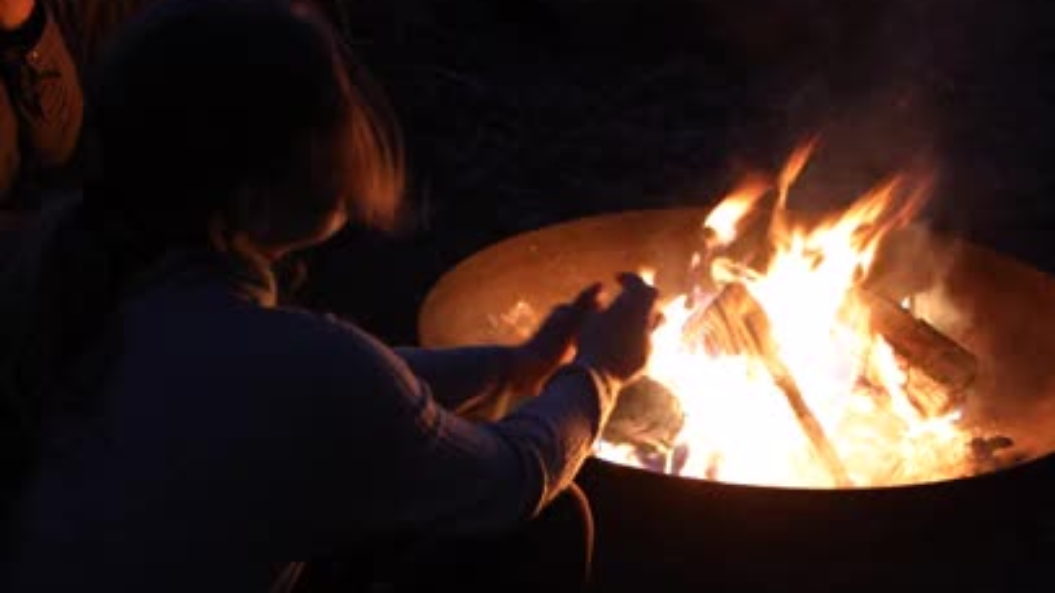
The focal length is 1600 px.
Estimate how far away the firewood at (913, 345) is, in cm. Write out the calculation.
Endpoints: (868, 291), (937, 415)
Real span: about 30.8 cm
Span in the image = sqrt((937 - 868)^2 + (415 - 291)^2) = 142 px
Distance = focal length * real span / span in the image = 1600 * 30.8 / 142 = 347.0 cm
